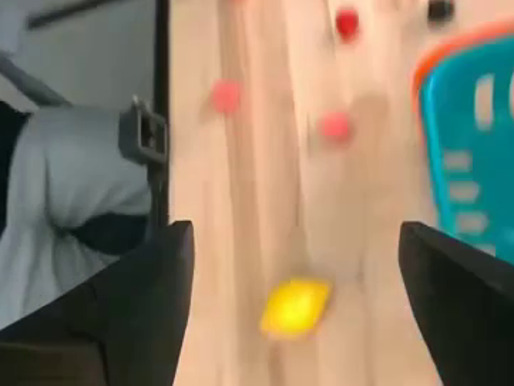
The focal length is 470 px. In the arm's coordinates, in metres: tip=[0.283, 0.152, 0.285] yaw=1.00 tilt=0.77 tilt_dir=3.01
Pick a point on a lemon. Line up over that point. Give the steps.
Lemon: at (296, 309)
Going straight down, the gripper lands at: (421, 294)
Error right in the picture ≈ -0.093 m
Error up in the picture ≈ -0.011 m
Picture right, in the arm's axes = (cos(yaw), sin(yaw)) = (cos(1.00), sin(1.00)) = (0.540, 0.841)
Picture up, in the arm's axes = (-sin(yaw), cos(yaw)) = (-0.841, 0.540)
Move = error right × picture right + error up × picture up = -0.093 × (0.540, 0.841) + (-0.011) × (-0.841, 0.540) = (-0.041, -0.084) m
Target = tip + move = (0.283, 0.152) + (-0.041, -0.084) = (0.242, 0.068) m
Distance to move = √((-0.041)² + (-0.084)²) = 0.093 m
Lined up before the move (within 0.02 m)? 0.093 ≥ 0.02, so no
